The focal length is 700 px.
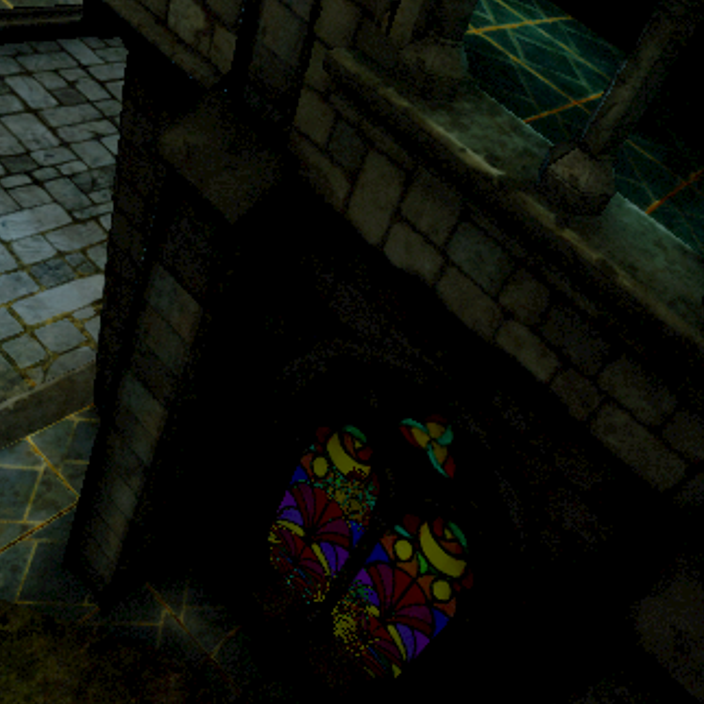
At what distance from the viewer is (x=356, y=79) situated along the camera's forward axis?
3.33 m

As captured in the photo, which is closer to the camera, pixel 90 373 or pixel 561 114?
pixel 561 114

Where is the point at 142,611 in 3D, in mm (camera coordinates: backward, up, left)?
(-7731, -2508, 1971)

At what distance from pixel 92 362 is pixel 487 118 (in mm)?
7480

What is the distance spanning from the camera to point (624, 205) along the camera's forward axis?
10.6 feet

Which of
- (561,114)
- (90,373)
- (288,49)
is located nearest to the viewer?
(288,49)

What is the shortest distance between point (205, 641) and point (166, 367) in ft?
11.7

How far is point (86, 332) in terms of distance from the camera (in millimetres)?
9991

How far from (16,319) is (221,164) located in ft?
21.7

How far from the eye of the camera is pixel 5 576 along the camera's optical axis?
7647mm

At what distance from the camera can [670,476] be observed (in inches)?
129

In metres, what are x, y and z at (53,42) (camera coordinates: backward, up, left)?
(-14.03, 6.06, 5.62)

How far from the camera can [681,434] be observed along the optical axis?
3.14 metres

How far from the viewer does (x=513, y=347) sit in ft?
11.9

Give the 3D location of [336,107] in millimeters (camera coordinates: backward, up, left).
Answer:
(-3763, 1352, 63)

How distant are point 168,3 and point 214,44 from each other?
483 mm

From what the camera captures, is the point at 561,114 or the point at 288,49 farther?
the point at 561,114

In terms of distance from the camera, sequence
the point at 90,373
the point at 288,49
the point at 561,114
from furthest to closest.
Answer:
the point at 90,373 > the point at 561,114 > the point at 288,49

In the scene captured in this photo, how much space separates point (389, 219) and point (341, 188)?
0.36m

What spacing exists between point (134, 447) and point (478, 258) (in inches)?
146

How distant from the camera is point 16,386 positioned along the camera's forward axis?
364 inches

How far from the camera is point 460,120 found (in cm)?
330
